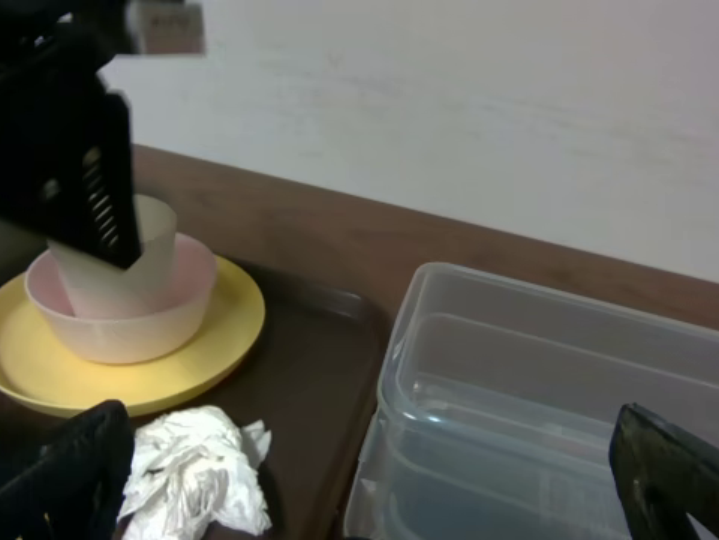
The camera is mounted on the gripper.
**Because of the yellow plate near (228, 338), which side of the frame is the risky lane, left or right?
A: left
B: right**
A

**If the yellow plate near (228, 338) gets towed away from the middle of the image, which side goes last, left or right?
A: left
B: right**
B

